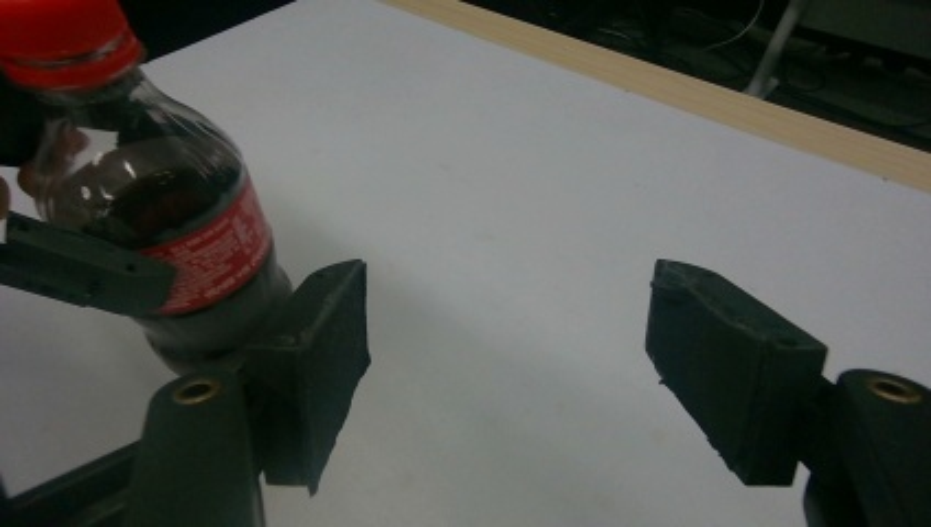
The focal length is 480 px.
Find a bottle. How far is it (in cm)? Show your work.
Pixel: (143, 183)
Endpoints: (66, 227), (201, 115)
Size in the image = sqrt((201 - 66)**2 + (227 - 115)**2) = 175 px
Real size ~ 5.1 cm
Distance from the camera = focal length * real size / size in the image = 480 * 5.1 / 175 = 14.0 cm
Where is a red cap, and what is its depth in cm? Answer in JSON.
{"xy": [69, 45], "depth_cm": 11.5}
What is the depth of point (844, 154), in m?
0.38
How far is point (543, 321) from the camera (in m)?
0.27
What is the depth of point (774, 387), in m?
0.07
